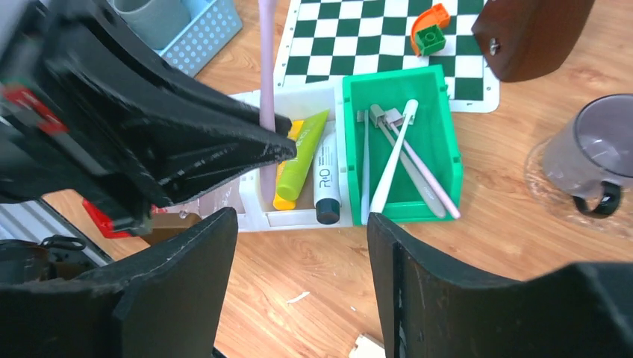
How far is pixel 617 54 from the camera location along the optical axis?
1.369 ft

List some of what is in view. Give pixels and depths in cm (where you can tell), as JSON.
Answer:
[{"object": "white tube", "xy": [326, 175], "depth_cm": 38.6}, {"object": "yellow-green tube", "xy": [302, 160]}, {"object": "white bin", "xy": [250, 205], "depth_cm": 39.5}, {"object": "light blue basket", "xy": [209, 26], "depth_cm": 51.7}]

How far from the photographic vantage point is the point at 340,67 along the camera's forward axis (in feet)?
1.649

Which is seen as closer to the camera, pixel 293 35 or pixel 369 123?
pixel 369 123

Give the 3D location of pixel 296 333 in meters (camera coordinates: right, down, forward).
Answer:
(-0.020, 0.194, 0.395)

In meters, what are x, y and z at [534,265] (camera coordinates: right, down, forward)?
(0.253, 0.102, 0.363)

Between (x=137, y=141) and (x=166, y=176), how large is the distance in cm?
2.6

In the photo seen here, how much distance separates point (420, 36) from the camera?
0.453 m

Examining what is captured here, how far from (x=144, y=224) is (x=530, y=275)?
0.396m

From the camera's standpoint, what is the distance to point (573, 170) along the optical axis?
0.330 metres

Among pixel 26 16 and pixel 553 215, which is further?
pixel 553 215

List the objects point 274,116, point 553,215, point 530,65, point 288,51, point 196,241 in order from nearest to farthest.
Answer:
point 196,241
point 274,116
point 553,215
point 530,65
point 288,51

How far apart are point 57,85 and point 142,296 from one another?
0.292ft

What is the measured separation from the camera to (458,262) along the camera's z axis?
0.085 metres

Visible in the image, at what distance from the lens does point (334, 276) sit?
40.7 centimetres

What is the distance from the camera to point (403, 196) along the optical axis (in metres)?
0.403

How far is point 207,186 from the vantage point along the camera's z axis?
0.189m

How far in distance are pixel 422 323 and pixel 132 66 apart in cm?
14.9
